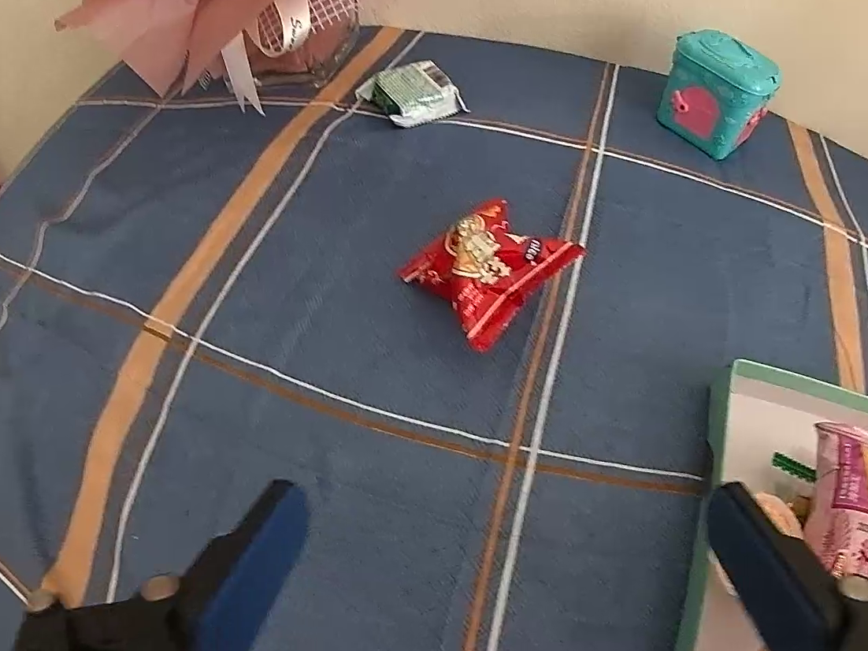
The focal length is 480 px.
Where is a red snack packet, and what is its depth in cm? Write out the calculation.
Location: (482, 267)
Edges: (453, 224), (527, 298)
Apparent size = sqrt((527 - 453)**2 + (298 - 224)**2) = 105 px
Physical size ~ 5.4 cm
Distance from the camera = focal length * physical size / apparent size = 480 * 5.4 / 105 = 24.7 cm
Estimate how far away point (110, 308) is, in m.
0.24
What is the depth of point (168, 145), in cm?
32.1
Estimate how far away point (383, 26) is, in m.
0.42
